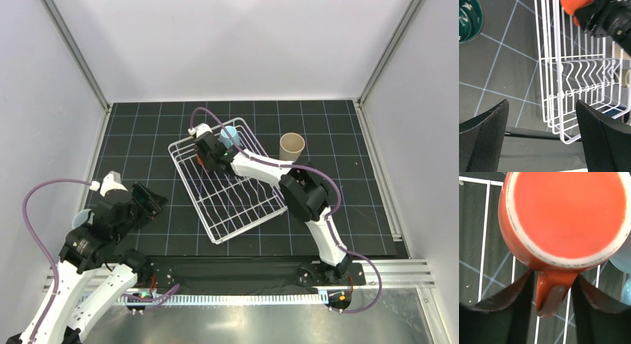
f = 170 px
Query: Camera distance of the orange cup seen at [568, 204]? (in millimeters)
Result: 81
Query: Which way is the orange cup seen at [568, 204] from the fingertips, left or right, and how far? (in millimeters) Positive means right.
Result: +9
